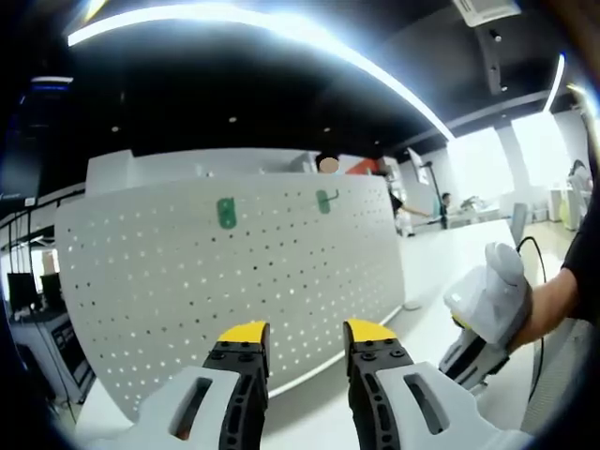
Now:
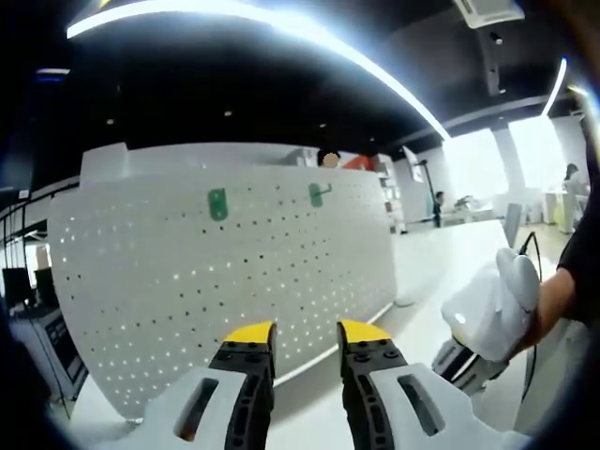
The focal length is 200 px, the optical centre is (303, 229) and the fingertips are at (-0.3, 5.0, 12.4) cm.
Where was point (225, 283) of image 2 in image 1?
[234, 290]
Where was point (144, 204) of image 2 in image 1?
[153, 214]
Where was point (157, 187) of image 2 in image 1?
[166, 197]
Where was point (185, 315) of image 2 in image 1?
[195, 322]
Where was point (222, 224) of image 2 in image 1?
[232, 232]
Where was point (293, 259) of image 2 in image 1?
[302, 265]
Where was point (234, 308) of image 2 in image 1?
[244, 315]
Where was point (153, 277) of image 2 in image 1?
[163, 286]
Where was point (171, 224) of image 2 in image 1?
[180, 233]
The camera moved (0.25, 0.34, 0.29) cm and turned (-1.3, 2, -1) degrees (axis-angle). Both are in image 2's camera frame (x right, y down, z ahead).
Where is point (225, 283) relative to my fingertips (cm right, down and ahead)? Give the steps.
Same point in image 1: (234, 290)
Lens distortion: small
Corrected for the turn = (234, 290) rotated by (1.3, -2, 1) degrees = (226, 285)
Parallax in y = 285 − 283 = 2 px, too small to triangulate
Estimated depth ≈ 25.5 cm
Right of the camera ≈ -10.9 cm
Down from the camera ≈ 7.5 cm
From the fingertips = (right, down, depth) − fingertips = (-10.9, 7.5, 25.5) − (-0.3, 5.0, 12.4) = (-10.6, 2.5, 13.1) cm
Between the fingers? no
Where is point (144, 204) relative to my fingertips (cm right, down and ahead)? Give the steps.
Same point in image 1: (153, 214)
Lens distortion: too large to triangulate
Estimated depth ≈ 19.7 cm
Right of the camera ≈ -20.7 cm
Down from the camera ≈ -3.2 cm
From the fingertips = (right, down, depth) − fingertips = (-20.7, -3.2, 19.7) − (-0.3, 5.0, 12.4) = (-20.4, -8.2, 7.3) cm
Between the fingers? no
